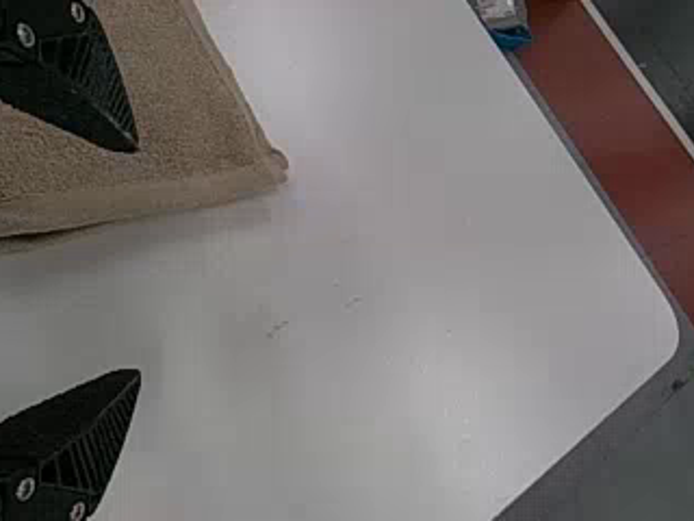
Question: Work out how far the surface at column 601, row 85 is from the camera's viewpoint. Report lengths in centimetres. Roughly is fine. Say it as you would aloud.
Answer: two hundred thirty-nine centimetres

Question: Compute the depth of the surface at column 332, row 129 in camera coordinates. Report lengths in centimetres. Roughly is fine. Say it as you would aloud.
Answer: thirty-two centimetres

Question: camera to the surface at column 400, row 103 longer than camera to the surface at column 493, row 363?
Answer: yes

Question: Distance from the surface at column 400, row 103 to the surface at column 456, row 454 in centimetres? Roughly is fine. Say it as you would aloud.
Answer: twenty-four centimetres

Question: please estimate depth for the surface at column 204, row 257
Report lengths in centimetres. Roughly is fine. Say it as you would aloud.
Answer: twenty-four centimetres

